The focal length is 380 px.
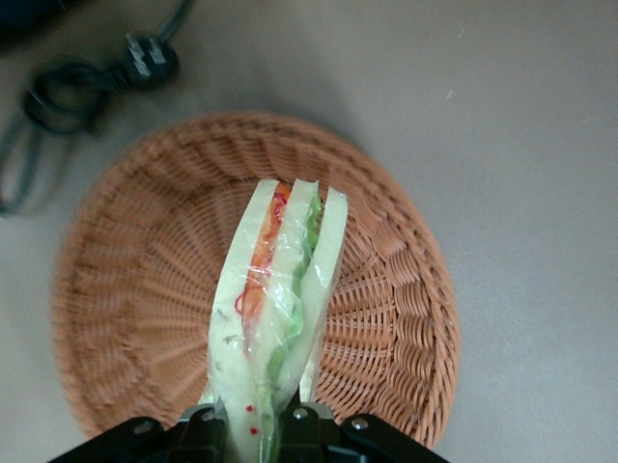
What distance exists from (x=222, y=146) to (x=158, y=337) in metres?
0.159

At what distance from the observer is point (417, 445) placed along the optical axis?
0.097 meters

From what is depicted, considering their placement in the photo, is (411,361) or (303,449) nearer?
(303,449)

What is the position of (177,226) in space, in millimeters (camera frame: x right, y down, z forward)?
(-103, -8, 287)

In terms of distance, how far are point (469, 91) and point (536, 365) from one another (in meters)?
0.198

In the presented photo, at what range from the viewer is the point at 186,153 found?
0.255 metres

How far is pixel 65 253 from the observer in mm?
260

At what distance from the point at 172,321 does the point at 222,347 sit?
19.4 cm

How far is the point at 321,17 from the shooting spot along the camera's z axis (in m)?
0.277

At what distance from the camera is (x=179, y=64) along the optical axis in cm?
29.6

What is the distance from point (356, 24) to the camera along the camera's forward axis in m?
0.272

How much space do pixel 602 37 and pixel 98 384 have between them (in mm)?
423

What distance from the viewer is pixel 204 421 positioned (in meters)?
0.108

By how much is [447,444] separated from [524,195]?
0.190 meters

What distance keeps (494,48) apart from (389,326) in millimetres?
204

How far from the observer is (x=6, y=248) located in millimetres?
346

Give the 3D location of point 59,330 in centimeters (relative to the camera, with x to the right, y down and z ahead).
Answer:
(-17.9, 6.7, 26.4)

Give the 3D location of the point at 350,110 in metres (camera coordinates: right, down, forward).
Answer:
(0.028, -0.093, 0.276)

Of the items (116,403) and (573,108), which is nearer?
(573,108)

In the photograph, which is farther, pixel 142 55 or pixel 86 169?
pixel 86 169

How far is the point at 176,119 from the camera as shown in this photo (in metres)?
0.301

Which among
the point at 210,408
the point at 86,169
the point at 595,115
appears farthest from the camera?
the point at 86,169

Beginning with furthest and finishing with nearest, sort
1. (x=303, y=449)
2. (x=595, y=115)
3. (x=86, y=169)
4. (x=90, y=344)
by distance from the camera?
(x=86, y=169), (x=90, y=344), (x=595, y=115), (x=303, y=449)
